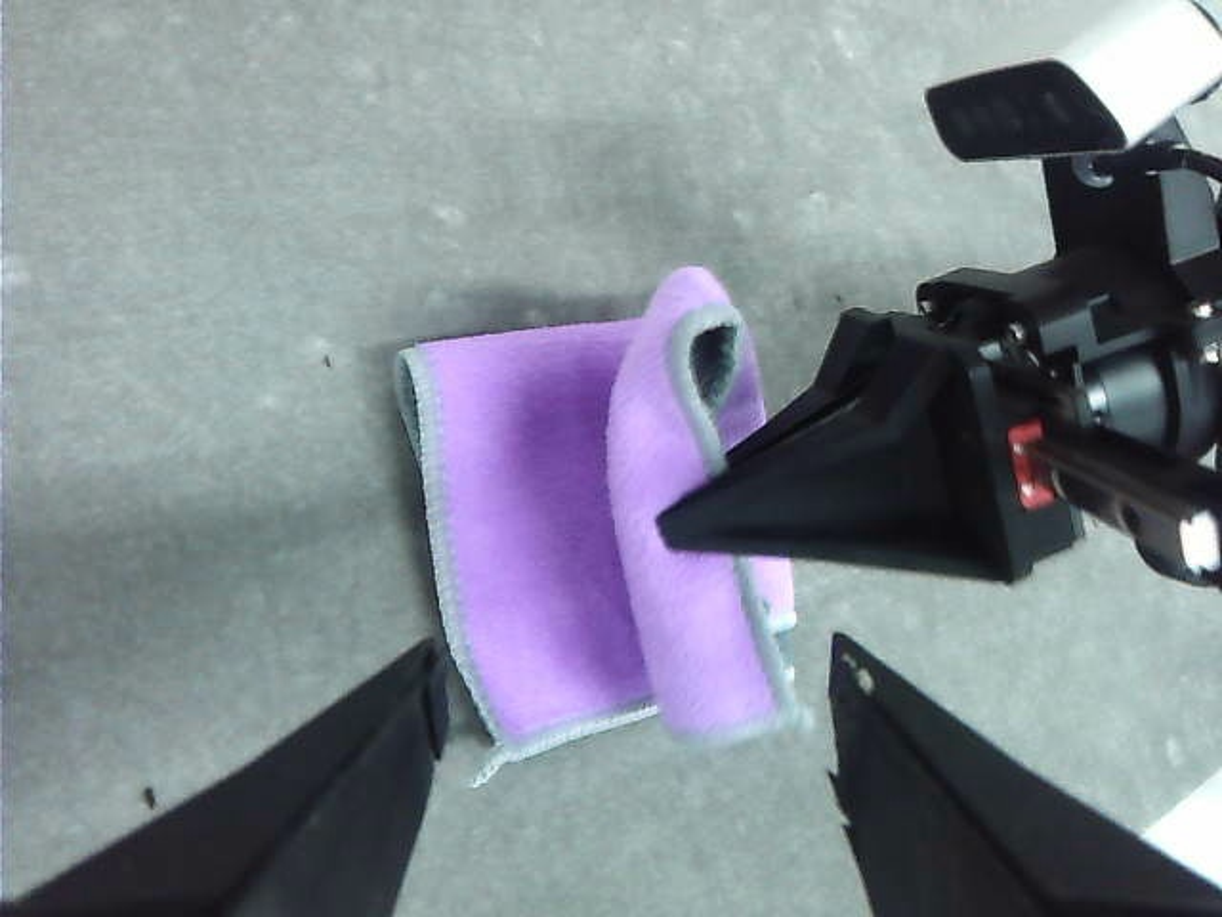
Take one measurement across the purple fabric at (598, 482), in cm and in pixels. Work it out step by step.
True span ≈ 12.4 cm
Endpoints: (568, 328), (643, 710)
Span in the image = sqrt((643 - 568)^2 + (710 - 328)^2) = 389 px
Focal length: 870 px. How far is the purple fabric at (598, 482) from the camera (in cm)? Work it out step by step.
Depth = focal length * true span / span in the image = 870 * 12.4 / 389 = 27.7 cm
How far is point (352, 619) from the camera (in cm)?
24.7
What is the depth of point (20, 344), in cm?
22.6
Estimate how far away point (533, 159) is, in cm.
32.1
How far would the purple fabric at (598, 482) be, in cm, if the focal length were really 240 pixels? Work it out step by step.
Depth = focal length * true span / span in the image = 240 * 12.4 / 389 = 7.7 cm
